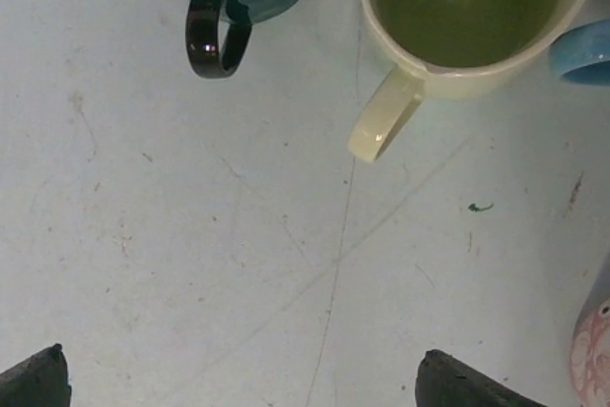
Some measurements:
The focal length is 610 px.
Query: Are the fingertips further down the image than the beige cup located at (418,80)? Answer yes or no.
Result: Yes.
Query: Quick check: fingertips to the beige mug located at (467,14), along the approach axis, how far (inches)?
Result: It's 8.6 in.
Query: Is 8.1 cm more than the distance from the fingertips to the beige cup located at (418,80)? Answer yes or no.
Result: no
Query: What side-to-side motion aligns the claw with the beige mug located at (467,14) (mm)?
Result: About 113 mm right.
